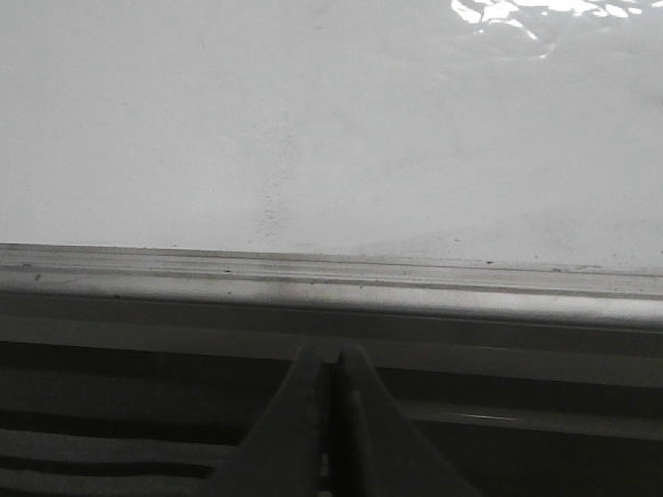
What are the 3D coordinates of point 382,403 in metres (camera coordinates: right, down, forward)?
(0.008, 0.024, 0.090)

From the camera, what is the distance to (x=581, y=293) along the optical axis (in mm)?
190

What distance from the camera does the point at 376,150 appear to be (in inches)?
8.28

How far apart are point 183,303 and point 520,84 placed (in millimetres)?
146

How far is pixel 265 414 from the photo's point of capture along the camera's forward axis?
86 millimetres

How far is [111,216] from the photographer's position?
22.3 cm

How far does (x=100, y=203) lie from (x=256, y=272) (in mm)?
71

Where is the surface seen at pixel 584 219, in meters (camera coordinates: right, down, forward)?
(0.085, -0.010, 0.193)

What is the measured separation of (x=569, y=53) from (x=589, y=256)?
7.4 centimetres

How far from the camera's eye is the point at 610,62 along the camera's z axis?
0.20 m

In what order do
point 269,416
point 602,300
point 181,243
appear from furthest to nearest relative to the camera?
1. point 181,243
2. point 602,300
3. point 269,416

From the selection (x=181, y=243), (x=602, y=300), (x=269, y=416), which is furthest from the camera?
(x=181, y=243)

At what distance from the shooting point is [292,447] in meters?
0.08

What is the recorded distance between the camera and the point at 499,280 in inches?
7.68

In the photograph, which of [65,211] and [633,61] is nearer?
[633,61]

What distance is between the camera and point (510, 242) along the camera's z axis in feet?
0.64

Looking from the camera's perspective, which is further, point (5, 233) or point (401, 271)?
point (5, 233)

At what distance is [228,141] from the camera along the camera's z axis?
0.726ft

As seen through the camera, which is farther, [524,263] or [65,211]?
[65,211]

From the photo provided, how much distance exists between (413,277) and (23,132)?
172 millimetres

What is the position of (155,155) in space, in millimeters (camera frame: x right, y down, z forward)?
(-70, -37, 225)

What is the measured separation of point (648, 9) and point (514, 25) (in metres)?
0.04

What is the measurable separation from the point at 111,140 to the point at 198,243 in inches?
2.34
